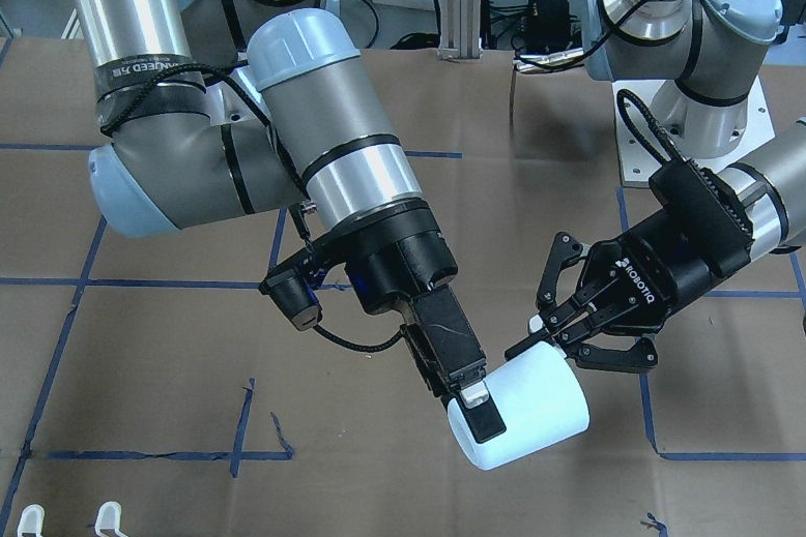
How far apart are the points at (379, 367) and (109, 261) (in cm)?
40.2
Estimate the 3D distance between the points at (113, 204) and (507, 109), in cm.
70.6
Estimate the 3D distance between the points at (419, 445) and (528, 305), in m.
0.241
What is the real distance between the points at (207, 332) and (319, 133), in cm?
51.3
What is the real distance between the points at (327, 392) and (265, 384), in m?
0.079
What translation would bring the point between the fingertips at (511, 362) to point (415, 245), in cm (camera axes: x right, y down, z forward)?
-6.6, -8.2, -4.9
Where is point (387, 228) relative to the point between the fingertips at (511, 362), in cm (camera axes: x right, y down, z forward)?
-8.4, -9.3, -5.3
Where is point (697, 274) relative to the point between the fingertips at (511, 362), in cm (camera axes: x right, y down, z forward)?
13.9, -6.6, -0.9
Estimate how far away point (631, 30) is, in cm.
89.7
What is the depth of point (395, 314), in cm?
95.0
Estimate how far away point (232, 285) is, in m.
0.955
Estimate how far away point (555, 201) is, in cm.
105.3
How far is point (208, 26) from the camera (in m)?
0.928
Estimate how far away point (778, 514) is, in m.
0.836
